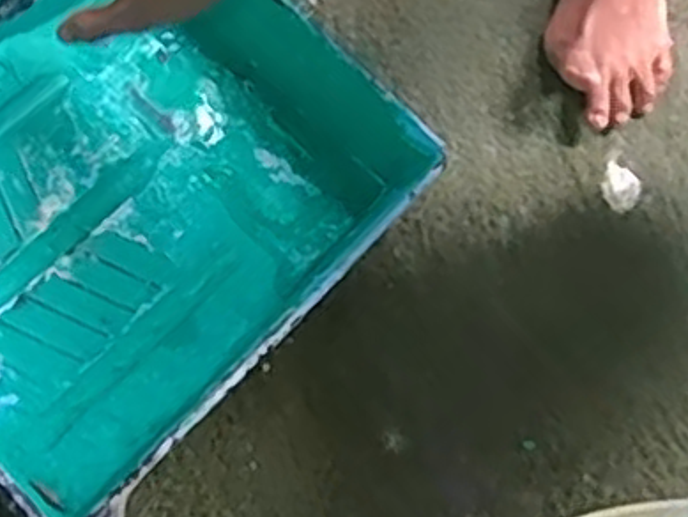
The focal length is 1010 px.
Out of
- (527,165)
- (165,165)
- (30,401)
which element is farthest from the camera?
(527,165)

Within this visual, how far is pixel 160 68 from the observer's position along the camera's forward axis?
705 mm

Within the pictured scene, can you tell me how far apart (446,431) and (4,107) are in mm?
363

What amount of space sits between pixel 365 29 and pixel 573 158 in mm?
174

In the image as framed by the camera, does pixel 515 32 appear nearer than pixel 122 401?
No

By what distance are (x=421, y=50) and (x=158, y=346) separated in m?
0.302

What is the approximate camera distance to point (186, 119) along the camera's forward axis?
698 mm

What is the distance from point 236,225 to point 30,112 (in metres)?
0.159

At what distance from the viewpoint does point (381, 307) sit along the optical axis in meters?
0.700

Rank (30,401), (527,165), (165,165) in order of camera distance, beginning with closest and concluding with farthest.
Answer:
(30,401) < (165,165) < (527,165)

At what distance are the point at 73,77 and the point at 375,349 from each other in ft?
0.911

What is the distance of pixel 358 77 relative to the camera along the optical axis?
733 mm

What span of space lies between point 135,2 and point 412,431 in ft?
1.084

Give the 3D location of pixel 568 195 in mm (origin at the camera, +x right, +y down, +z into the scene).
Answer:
(152, -45, 748)

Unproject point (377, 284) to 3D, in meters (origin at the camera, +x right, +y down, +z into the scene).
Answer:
(0.021, 0.017, 0.704)

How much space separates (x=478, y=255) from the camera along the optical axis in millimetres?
727

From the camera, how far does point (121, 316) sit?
24.62 inches

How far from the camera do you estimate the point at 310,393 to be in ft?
2.202

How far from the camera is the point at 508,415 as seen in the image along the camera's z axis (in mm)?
702

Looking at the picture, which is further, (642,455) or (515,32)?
(515,32)

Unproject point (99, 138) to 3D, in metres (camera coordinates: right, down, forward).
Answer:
(-0.164, -0.081, 0.663)

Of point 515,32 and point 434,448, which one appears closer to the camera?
point 434,448

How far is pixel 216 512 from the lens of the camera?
63.2cm
